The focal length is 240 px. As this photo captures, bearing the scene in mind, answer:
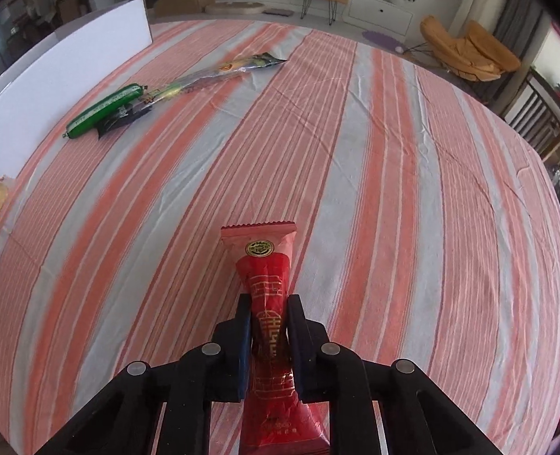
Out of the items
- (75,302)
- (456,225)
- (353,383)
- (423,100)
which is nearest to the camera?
(353,383)

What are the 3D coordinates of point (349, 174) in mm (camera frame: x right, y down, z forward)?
(54, -41, 181)

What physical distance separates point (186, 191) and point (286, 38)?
308 mm

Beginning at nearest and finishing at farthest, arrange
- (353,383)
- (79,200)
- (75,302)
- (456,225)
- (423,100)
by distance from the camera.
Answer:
(353,383) < (75,302) < (79,200) < (456,225) < (423,100)

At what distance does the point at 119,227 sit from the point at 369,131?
22.5 centimetres

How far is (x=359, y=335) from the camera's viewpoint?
13.0cm

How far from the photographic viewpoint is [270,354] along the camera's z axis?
9.1 centimetres

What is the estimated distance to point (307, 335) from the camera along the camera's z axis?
0.085 m

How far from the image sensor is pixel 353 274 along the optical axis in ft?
0.483

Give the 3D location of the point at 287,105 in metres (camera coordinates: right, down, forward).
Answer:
(0.009, -0.116, 0.213)

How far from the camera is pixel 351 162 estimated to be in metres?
0.187

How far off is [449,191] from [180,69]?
32.7 centimetres

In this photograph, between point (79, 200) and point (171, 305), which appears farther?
point (79, 200)

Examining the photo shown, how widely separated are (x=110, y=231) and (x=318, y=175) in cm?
15.7

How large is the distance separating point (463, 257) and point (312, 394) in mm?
174

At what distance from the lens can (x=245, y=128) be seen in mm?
194

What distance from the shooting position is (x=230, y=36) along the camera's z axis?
292 millimetres

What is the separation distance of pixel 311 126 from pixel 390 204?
9.4 centimetres

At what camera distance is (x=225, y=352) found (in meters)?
0.074

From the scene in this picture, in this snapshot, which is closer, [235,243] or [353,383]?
[353,383]

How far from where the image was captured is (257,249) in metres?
0.121

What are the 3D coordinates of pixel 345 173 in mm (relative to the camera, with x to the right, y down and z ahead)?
(50, -42, 181)

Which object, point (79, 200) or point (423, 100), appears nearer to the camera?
point (79, 200)
